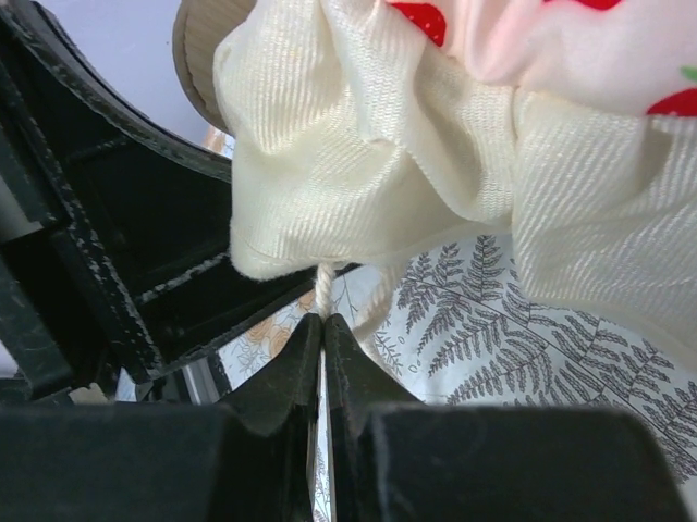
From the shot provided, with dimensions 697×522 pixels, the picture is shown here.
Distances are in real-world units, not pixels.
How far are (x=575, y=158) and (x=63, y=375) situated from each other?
11.4 cm

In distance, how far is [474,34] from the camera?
0.255 feet

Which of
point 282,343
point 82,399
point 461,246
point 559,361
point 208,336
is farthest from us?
point 282,343

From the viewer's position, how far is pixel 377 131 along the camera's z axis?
3.25 inches

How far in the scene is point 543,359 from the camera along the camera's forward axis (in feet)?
0.62

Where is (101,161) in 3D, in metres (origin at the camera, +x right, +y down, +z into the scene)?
(-0.061, -0.025, 0.113)

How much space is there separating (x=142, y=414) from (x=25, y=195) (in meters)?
0.09

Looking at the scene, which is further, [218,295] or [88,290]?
[218,295]

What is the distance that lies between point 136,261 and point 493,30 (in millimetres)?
100

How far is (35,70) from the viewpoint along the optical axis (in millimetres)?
100

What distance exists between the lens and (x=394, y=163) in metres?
0.09

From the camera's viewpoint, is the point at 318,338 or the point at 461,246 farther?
the point at 461,246

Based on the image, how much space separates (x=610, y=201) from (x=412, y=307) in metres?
0.17

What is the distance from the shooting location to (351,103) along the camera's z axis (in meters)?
0.09

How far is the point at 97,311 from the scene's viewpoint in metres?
0.12

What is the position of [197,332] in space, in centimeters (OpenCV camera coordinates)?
(-4.4, 2.1, 13.6)

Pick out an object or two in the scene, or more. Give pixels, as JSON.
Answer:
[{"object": "thin white cord", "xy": [323, 285]}]

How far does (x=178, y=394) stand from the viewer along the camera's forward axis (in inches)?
15.52
